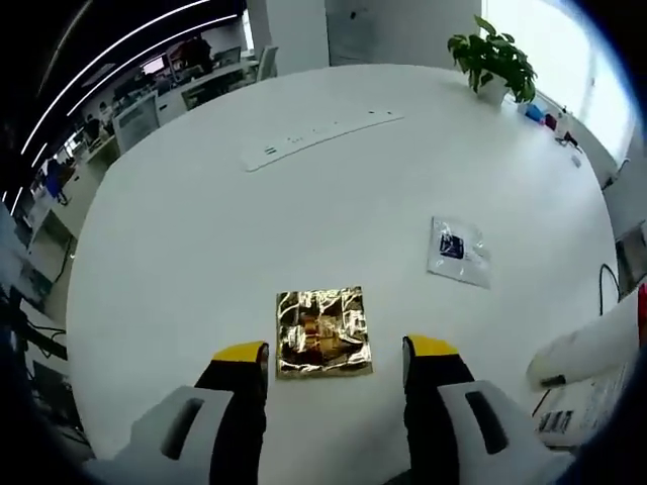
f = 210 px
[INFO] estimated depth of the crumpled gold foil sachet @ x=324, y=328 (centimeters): 13.8
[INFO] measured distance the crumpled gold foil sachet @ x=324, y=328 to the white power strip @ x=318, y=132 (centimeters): 27.4
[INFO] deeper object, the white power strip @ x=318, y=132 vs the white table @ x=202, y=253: white power strip
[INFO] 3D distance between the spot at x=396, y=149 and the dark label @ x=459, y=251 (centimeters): 16.5
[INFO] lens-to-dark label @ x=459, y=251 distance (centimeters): 16.5
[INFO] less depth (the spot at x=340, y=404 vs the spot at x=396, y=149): spot at x=340, y=404
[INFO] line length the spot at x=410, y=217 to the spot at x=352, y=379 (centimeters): 14.7
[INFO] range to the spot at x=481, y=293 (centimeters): 14.1
